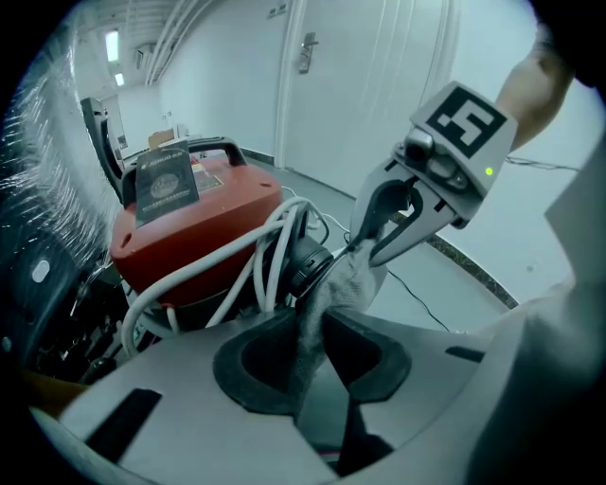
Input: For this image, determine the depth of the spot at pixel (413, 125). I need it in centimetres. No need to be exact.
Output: The camera is 9 cm from the spot at pixel (413, 125).
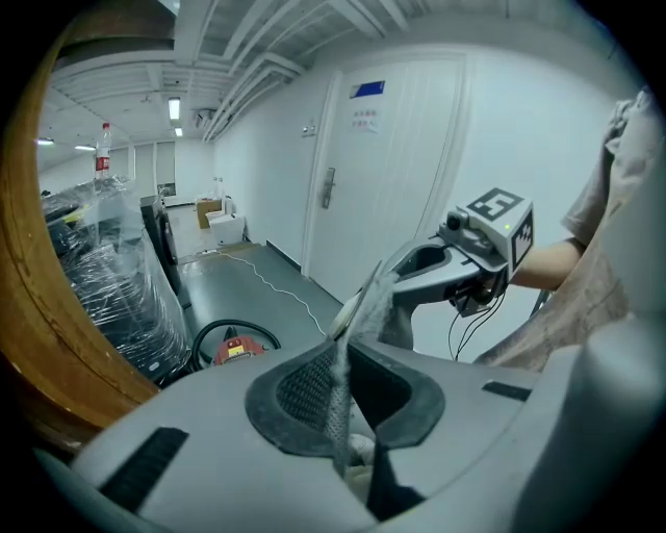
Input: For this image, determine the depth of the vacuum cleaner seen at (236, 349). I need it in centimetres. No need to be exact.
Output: The camera is 53 cm from the vacuum cleaner seen at (236, 349).
